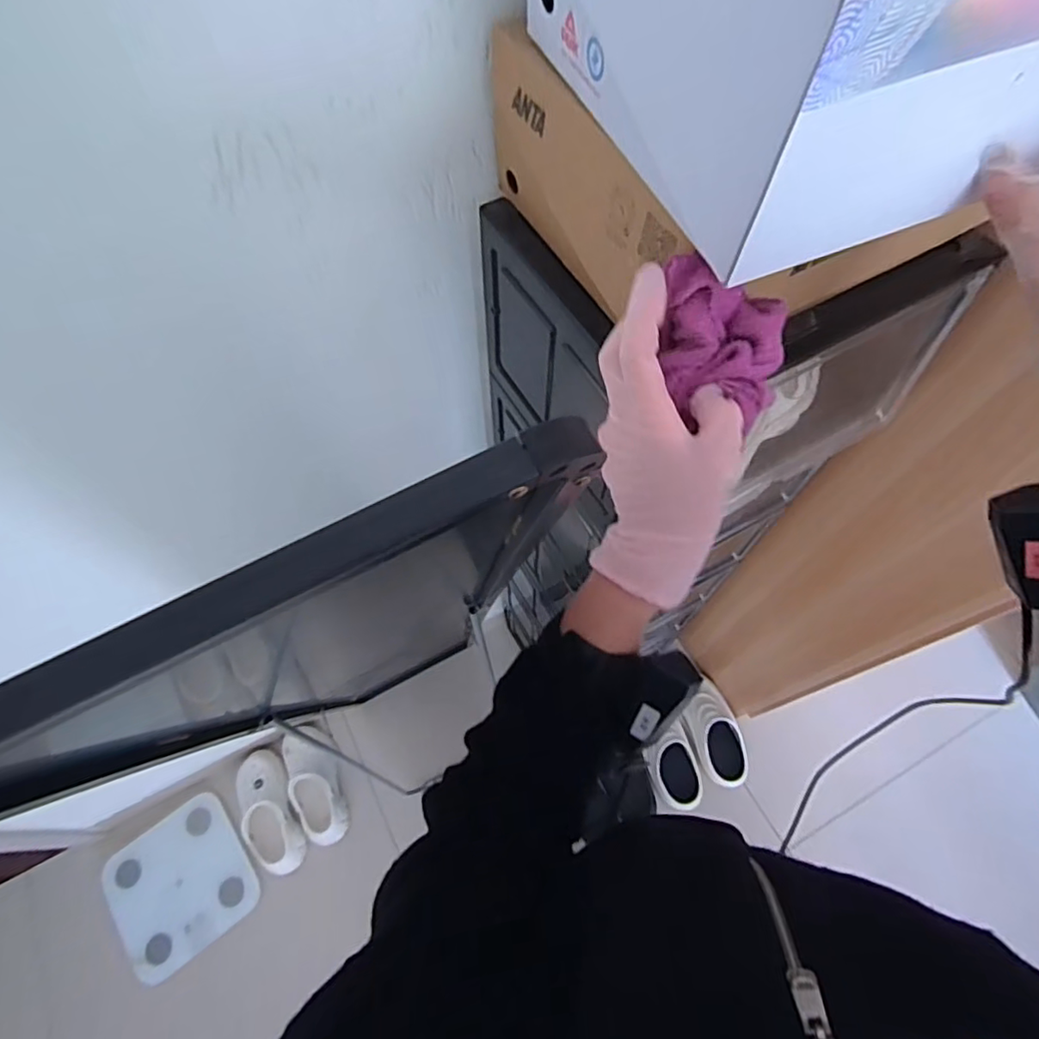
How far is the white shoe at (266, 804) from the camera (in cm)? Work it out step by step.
Edges: (249, 753), (284, 876)
Physical size across the view ≈ 28.2 cm
Apparent size = sqrt((284 - 249)^2 + (876 - 753)^2) = 128 px
Focal length ≈ 600 px
Distance from the camera = focal length * physical size / apparent size = 600 * 28.2 / 128 = 132.2 cm
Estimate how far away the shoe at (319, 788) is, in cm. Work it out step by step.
Edges: (291, 732), (317, 846)
Physical size across the view ≈ 26.6 cm
Apparent size = sqrt((317 - 291)^2 + (846 - 732)^2) = 117 px
Distance from the camera = focal length * physical size / apparent size = 600 * 26.6 / 117 = 136.4 cm
